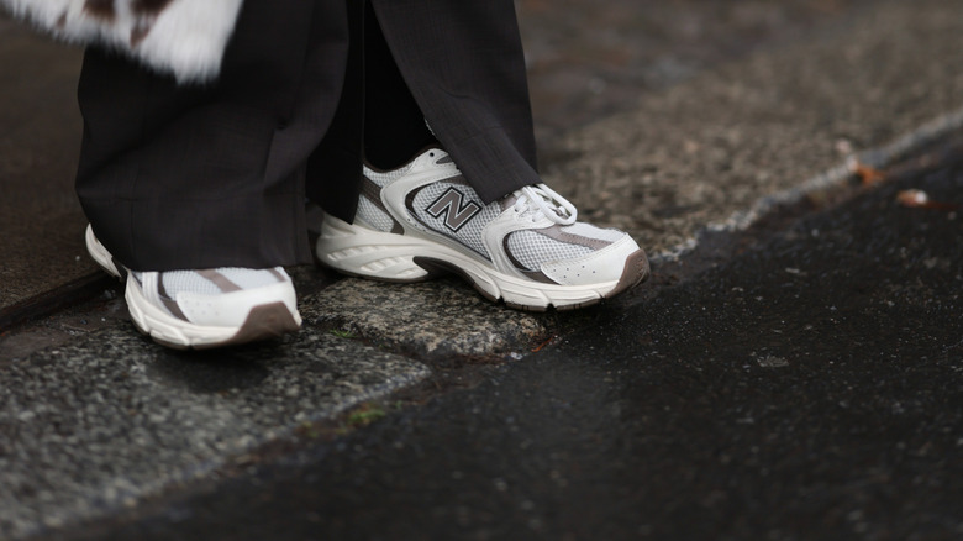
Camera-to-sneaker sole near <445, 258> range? Close to 4.1 ft.
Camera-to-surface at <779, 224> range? Close to 4.7 ft.
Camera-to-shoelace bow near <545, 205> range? Close to 3.9 ft.
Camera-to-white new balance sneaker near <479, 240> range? Close to 4.0 ft.
